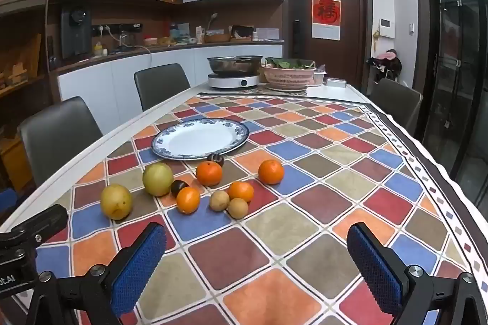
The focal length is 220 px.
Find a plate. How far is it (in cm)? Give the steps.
Pixel: (189, 140)
Endpoints: (151, 146), (249, 131)
Span in pixels = sqrt((249 - 151)^2 + (146 - 131)^2) = 99 px
Physical span: about 21.5 cm
Distance = focal length * physical span / span in pixels = 220 * 21.5 / 99 = 47.8 cm
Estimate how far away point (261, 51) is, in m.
1.918
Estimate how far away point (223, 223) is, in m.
0.262
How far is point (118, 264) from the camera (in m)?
0.067
